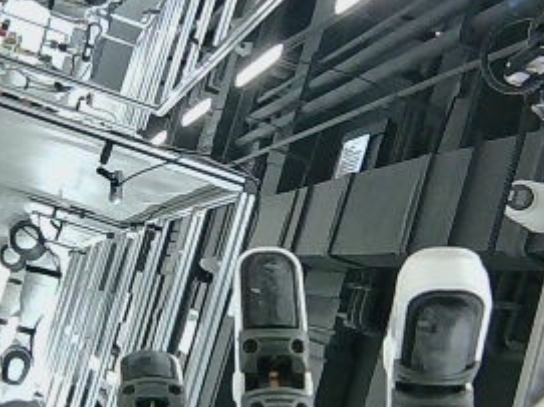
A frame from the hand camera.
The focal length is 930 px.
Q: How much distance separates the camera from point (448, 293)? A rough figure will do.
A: 19 cm
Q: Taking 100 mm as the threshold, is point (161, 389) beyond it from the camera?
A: yep
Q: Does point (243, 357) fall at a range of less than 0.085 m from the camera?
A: nope
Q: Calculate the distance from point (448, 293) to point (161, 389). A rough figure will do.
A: 7 cm
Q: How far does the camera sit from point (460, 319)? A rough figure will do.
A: 19 cm
